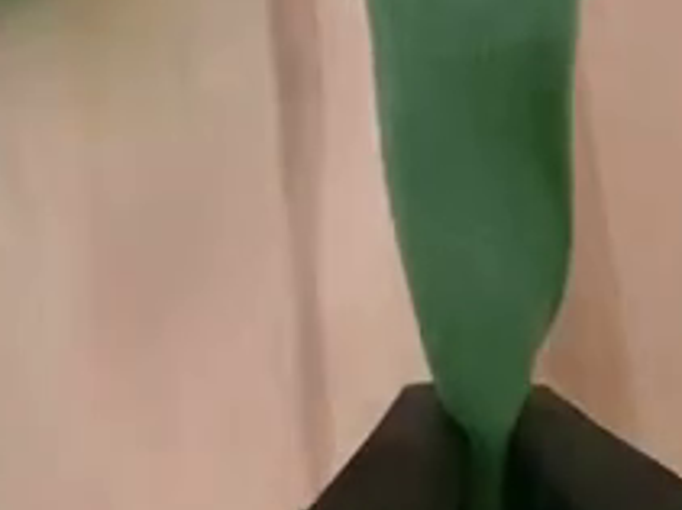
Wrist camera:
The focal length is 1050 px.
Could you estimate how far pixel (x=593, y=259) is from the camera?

8.9 inches.

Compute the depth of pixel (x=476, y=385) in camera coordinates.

3.6 inches.

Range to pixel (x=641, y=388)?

8.8 inches.

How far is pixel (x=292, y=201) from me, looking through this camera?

9.3 inches.

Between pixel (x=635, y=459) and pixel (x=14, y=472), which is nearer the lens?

Pixel (x=635, y=459).

